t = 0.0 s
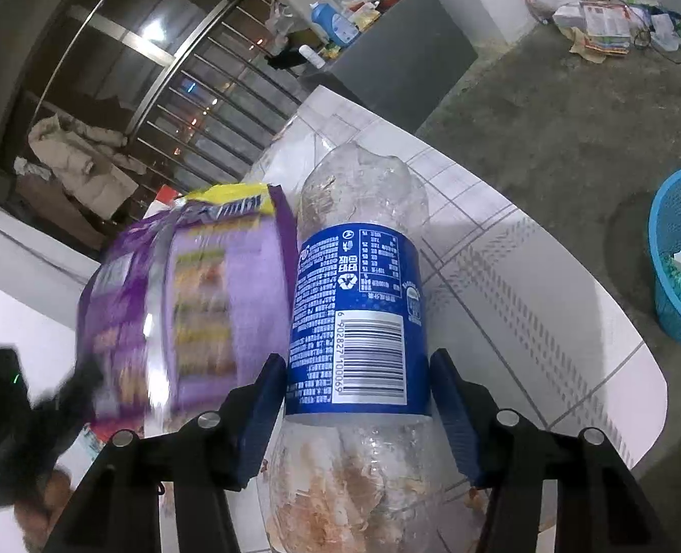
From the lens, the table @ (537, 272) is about 5.0 in away.
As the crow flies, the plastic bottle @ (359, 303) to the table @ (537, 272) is 3.5 in.
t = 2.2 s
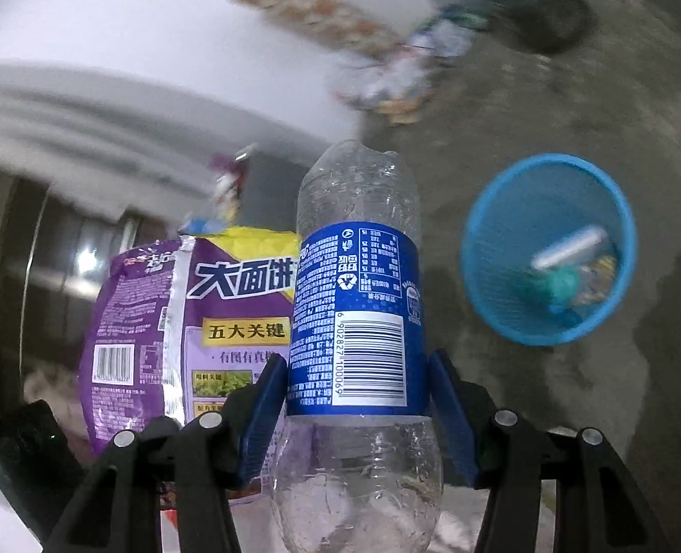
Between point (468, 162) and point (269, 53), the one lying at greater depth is point (269, 53).
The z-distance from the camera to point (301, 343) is 4.2 in.
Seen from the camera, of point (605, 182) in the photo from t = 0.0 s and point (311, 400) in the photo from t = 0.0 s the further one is point (605, 182) in the photo from t = 0.0 s.
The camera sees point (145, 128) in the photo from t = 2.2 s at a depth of 46.7 in.
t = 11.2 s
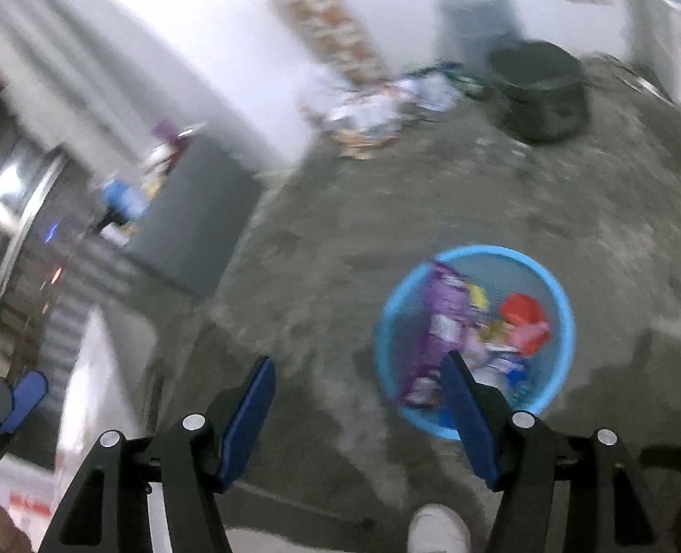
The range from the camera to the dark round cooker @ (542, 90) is 19.2 in.
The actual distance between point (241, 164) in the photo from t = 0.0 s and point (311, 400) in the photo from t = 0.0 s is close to 100.3 in.
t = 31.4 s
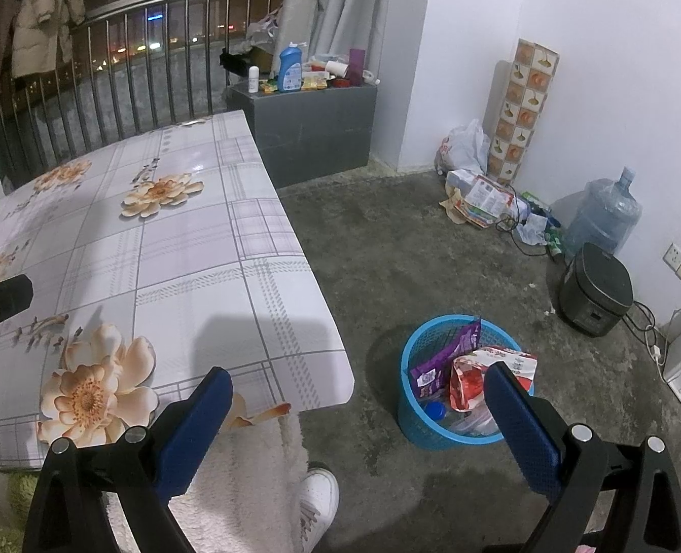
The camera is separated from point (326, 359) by 8.4 in.
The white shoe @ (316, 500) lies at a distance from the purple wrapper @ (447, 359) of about 13.5 in.
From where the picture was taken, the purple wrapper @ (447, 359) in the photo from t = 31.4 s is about 19.4 in away.
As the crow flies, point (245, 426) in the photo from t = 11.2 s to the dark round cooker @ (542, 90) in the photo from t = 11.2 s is 30.3 in.
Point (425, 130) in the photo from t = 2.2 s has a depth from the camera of 36.2 in.
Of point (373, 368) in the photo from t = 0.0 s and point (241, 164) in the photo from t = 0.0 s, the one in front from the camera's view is point (373, 368) in the photo from t = 0.0 s.
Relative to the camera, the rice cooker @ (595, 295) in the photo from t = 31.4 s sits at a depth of 27.6 in.
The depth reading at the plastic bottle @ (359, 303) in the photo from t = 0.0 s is 4.2 in.
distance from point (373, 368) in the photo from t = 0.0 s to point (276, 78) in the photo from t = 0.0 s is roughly 97.9 in
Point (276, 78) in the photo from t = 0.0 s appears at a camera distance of 78.2 in.
